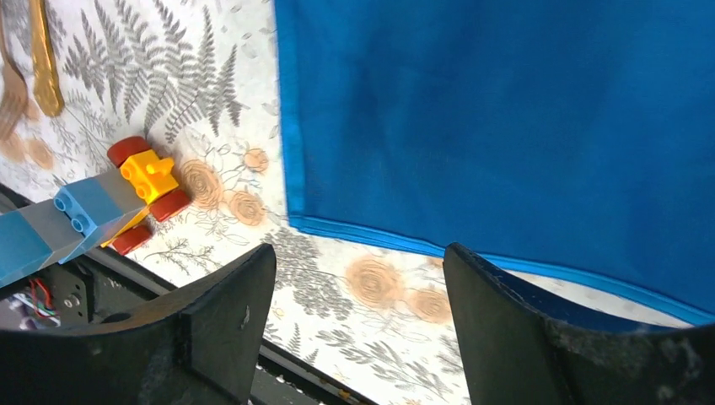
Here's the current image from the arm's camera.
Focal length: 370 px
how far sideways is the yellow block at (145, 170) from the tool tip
14.8 cm left
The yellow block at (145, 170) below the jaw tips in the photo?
no
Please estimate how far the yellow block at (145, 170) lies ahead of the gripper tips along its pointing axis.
9.7 cm
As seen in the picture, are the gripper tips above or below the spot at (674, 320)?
above
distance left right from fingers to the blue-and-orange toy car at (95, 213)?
16.7 cm left
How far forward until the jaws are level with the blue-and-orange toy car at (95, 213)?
6.1 cm
